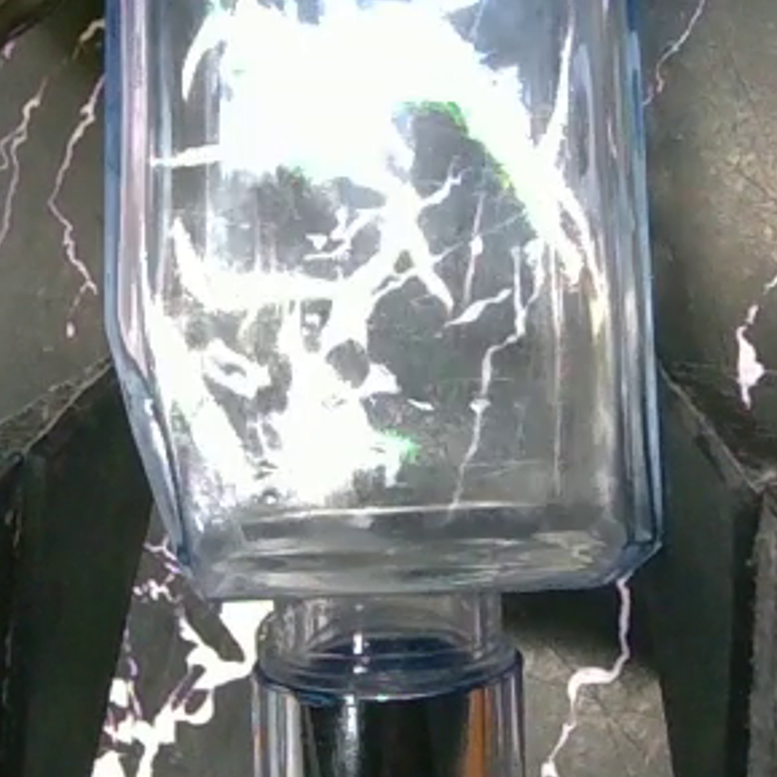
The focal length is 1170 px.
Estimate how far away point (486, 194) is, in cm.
12.0
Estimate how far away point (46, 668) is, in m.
0.102
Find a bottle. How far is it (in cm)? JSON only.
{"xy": [376, 196], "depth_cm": 11.9}
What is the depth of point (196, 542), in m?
0.116
